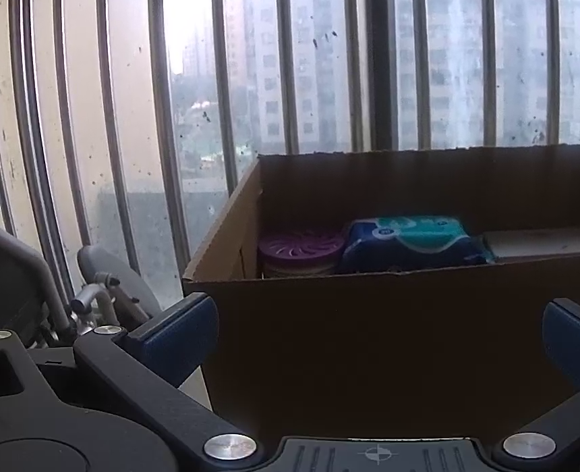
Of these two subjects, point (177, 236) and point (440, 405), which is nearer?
point (440, 405)

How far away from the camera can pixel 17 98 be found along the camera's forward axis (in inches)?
38.60

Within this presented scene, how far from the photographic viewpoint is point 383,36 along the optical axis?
2.958 feet

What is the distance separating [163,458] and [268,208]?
0.36m

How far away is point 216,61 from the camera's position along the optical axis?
896 mm

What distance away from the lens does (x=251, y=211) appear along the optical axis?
358 mm

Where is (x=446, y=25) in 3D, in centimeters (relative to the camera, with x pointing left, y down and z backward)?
(-27.8, -38.4, -85.3)

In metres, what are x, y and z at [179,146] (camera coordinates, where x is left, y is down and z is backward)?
(0.220, -0.168, -0.982)

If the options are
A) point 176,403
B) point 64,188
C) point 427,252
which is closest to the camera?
point 176,403

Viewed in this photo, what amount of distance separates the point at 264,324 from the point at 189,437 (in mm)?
144

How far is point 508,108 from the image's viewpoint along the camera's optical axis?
0.88 meters

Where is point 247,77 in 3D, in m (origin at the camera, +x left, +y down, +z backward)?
(0.086, -0.289, -0.922)

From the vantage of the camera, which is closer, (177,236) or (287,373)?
(287,373)

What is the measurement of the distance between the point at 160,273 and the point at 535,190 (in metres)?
0.85

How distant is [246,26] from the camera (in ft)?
2.92

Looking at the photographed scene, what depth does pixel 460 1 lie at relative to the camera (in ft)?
2.73

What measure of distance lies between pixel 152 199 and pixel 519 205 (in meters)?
0.78

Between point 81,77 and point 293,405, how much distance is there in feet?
3.05

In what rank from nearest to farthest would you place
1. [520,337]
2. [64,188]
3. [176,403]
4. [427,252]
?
1. [176,403]
2. [520,337]
3. [427,252]
4. [64,188]

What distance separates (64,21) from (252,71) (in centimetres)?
42.7

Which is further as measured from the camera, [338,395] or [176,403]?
[338,395]

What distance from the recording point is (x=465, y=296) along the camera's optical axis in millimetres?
205

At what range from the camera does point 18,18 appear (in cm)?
93.0
